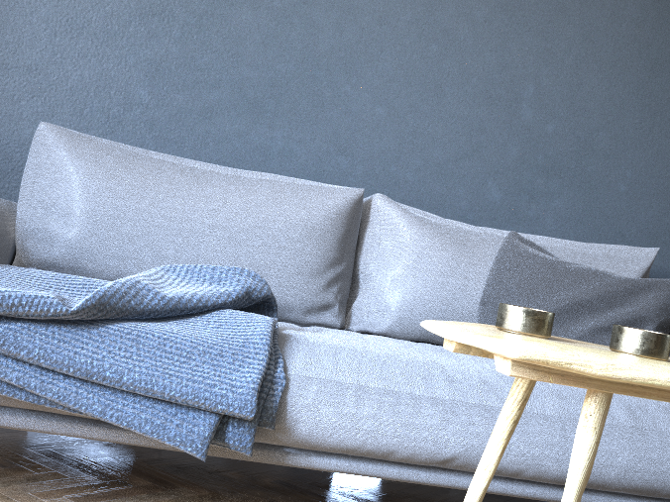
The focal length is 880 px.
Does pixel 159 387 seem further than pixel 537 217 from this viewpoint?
No

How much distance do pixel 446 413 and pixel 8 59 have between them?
157 cm

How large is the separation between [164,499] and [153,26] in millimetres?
1322

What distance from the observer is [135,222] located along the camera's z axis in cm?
211

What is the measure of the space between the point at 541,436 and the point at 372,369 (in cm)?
36

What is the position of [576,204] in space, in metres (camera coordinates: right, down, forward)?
(0.76, -0.15, 2.78)

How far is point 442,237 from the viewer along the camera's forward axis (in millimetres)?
2303

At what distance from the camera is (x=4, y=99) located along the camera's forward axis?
2424 mm

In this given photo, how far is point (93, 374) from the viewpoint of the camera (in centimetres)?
151

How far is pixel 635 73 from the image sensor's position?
111 inches

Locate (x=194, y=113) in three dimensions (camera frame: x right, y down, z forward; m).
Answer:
(-0.40, -0.40, 2.53)

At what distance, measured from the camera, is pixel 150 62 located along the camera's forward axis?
2.50m

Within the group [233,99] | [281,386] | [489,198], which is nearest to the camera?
[281,386]

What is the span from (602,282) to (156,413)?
3.69 feet

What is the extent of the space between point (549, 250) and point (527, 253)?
20 cm

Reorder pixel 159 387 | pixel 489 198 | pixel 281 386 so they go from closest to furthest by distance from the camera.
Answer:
1. pixel 159 387
2. pixel 281 386
3. pixel 489 198

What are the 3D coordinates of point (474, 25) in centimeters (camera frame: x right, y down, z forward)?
(43, -69, 269)

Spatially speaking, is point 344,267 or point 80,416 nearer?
point 80,416

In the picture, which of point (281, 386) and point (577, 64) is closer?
point (281, 386)

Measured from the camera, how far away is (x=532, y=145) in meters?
2.74

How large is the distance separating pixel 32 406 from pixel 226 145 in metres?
1.17

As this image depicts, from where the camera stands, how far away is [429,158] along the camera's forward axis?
2677mm

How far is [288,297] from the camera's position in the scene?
2209 mm
